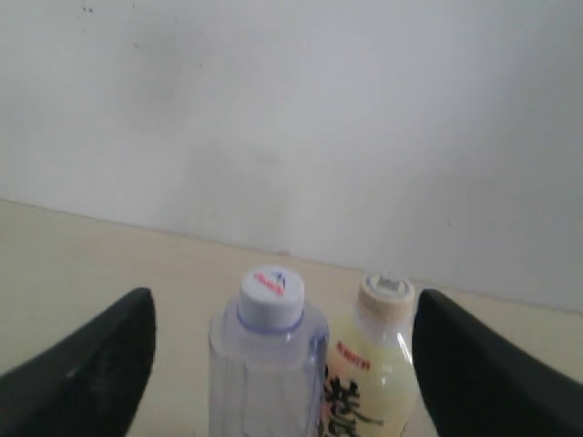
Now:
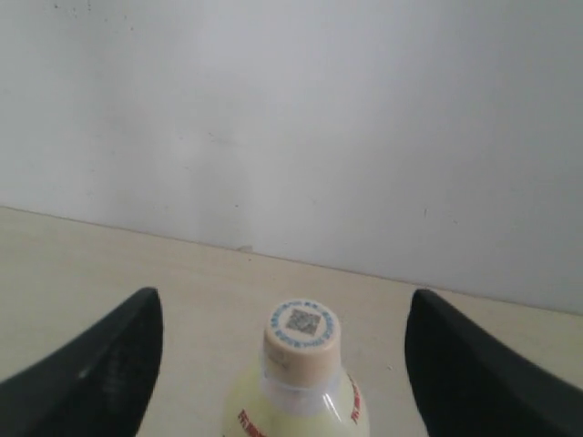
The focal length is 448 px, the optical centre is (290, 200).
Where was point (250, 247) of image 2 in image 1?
[286, 251]
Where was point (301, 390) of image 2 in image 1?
[383, 330]
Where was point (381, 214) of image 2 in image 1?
[405, 223]
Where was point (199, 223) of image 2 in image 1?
[241, 229]
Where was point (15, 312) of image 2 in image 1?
[92, 299]
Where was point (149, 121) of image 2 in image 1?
[205, 138]
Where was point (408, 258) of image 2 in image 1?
[428, 263]
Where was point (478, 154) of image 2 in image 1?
[492, 173]
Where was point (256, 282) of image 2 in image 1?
hidden
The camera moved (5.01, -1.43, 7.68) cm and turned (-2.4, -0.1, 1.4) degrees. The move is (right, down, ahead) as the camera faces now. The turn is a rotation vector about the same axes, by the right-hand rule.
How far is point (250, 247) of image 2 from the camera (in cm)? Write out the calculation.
Same point in image 1: (286, 251)
Lens distortion: small
Without the rotation = (286, 251) rotated by (2.4, 0.1, -1.4) degrees = (288, 232)
Disparity in x = 288 − 250 = 38 px
Pixels from centre = 288 − 290 = -2 px
Depth = (focal length × move right − pixels from centre × move ahead) ÷ disparity = (448 × 5.01 − (-2) × 7.68) ÷ 38 = (2244.48 − (-15.36)) ÷ 38 = 2259.84 ÷ 38 = 59.5 cm
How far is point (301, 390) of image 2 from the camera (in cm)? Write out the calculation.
Same point in image 1: (383, 330)
Lens distortion: small
Without the rotation = (383, 330) rotated by (2.4, 0.1, -1.4) degrees = (386, 308)
Disparity in x = 386 − 301 = 85 px
Pixels from centre = 386 − 290 = 96 px
Depth = (focal length × move right − pixels from centre × move ahead) ÷ disparity = (448 × 5.01 − 96 × 7.68) ÷ 85 = (2244.48 − 737.28) ÷ 85 = 1507.2 ÷ 85 = 17.7 cm
